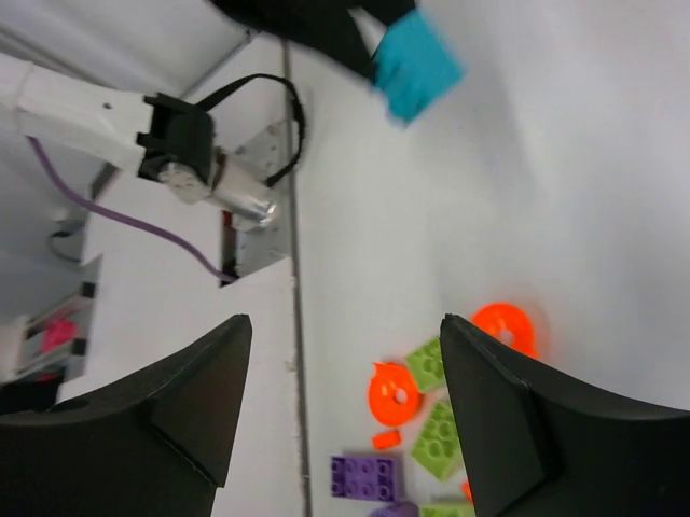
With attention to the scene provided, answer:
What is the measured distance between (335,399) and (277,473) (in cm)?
9.6

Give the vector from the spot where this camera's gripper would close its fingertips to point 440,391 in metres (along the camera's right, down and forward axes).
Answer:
(0.071, 0.078, 0.181)

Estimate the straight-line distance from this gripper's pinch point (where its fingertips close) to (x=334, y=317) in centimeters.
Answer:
27.4

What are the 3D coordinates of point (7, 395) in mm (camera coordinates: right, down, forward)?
(-725, 277, 880)

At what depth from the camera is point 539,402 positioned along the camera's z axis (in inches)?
2.94

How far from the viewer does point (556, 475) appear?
68 mm

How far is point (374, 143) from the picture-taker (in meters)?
0.450

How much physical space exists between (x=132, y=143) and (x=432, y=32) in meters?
0.327

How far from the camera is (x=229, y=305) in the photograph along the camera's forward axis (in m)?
0.524

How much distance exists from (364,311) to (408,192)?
12.1 centimetres

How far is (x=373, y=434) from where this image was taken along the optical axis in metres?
0.358

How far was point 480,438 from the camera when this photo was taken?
0.351 ft

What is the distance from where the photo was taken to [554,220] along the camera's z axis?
1.027 feet

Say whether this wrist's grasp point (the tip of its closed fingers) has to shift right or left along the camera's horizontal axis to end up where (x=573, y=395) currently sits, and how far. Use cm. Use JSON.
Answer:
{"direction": "right", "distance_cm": 4.3}

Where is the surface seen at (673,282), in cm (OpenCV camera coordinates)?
(19.8, 1.2, 25.9)

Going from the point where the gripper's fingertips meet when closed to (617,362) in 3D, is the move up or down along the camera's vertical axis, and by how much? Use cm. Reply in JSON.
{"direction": "down", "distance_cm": 4.1}

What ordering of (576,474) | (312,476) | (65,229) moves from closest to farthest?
(576,474)
(312,476)
(65,229)

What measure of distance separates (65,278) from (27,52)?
0.962 metres

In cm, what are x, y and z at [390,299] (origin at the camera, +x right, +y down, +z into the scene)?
(3.4, 3.3, 38.5)

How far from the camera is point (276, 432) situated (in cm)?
42.1

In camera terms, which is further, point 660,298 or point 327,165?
point 327,165

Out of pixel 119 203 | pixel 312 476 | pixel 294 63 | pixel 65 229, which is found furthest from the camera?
pixel 65 229

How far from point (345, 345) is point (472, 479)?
0.292m

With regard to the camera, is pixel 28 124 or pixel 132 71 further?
pixel 132 71

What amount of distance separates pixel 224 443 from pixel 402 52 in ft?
0.487

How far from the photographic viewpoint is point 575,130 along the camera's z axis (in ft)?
1.054

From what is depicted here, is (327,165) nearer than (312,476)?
No
